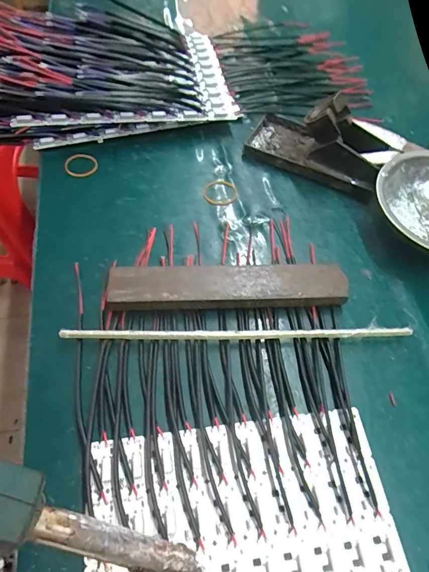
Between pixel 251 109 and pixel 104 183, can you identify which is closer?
pixel 104 183

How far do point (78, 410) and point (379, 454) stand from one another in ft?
0.721

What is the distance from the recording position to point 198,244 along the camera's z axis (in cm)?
36.6

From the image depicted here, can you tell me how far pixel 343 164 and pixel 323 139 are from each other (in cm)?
3.2

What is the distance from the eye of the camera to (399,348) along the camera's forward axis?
0.321 meters

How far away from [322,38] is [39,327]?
551 millimetres

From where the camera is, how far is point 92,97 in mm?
400

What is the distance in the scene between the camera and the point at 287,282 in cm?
33.1

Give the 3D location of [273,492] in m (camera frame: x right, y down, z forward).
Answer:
(0.040, 0.139, 0.261)

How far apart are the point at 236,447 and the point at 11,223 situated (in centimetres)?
84.2

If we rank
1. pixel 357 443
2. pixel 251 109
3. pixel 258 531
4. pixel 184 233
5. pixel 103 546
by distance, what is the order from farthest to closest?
pixel 251 109 > pixel 184 233 > pixel 357 443 > pixel 258 531 > pixel 103 546

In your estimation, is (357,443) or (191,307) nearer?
(357,443)

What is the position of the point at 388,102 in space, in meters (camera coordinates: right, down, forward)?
(0.224, -0.236, 0.498)

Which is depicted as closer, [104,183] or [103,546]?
[103,546]

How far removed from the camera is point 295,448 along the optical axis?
27.6 centimetres

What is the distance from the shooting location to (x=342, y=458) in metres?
0.274

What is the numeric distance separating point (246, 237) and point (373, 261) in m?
0.123

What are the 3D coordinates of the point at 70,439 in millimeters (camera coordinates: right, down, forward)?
(-101, 108, 272)

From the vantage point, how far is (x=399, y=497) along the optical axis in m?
0.265

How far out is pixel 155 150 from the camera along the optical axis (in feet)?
1.445

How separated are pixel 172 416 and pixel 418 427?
0.183 metres

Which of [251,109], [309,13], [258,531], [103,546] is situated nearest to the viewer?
[103,546]

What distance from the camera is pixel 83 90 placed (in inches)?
15.49
